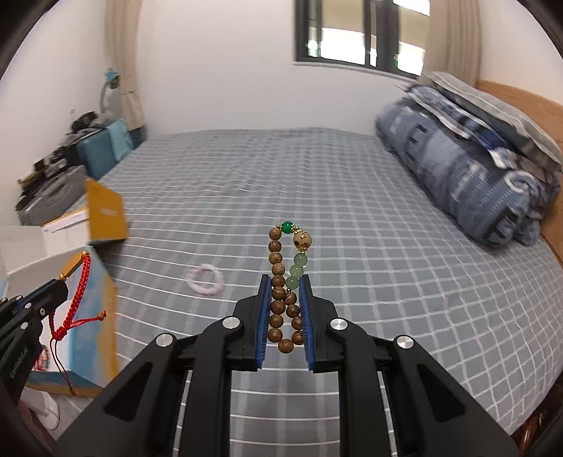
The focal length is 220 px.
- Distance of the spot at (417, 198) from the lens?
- That's 0.661 metres.
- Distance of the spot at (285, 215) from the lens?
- That's 0.561 metres.
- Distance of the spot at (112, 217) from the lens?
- That's 0.378 metres.
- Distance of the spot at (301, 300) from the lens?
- That's 0.099 metres.
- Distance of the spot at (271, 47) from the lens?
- That's 0.827 metres.
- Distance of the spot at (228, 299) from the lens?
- That's 0.338 metres.
